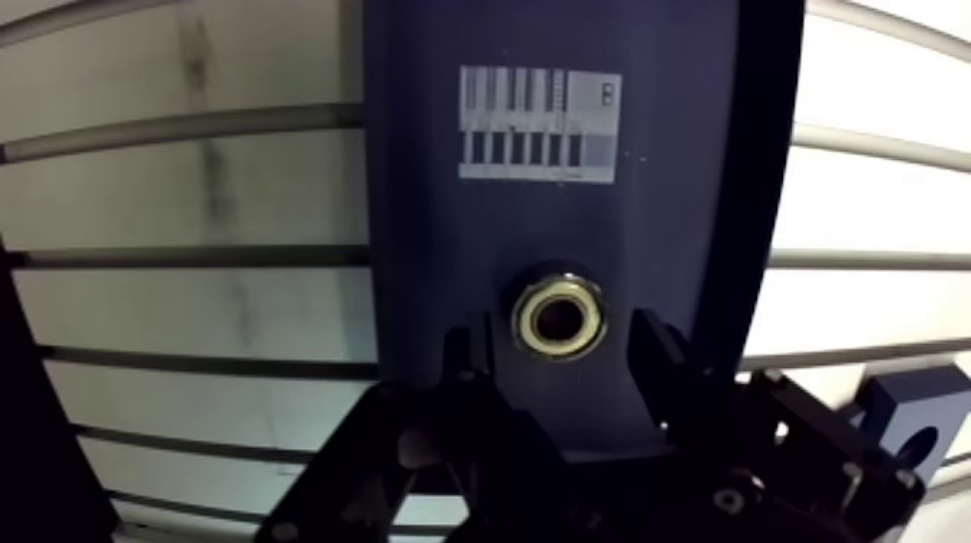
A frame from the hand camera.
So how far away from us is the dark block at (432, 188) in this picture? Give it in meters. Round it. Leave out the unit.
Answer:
0.18
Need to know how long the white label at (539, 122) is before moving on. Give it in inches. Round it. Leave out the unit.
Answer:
2
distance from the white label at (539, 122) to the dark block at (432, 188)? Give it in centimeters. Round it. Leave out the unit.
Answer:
4
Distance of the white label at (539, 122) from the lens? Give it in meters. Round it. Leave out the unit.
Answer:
0.17
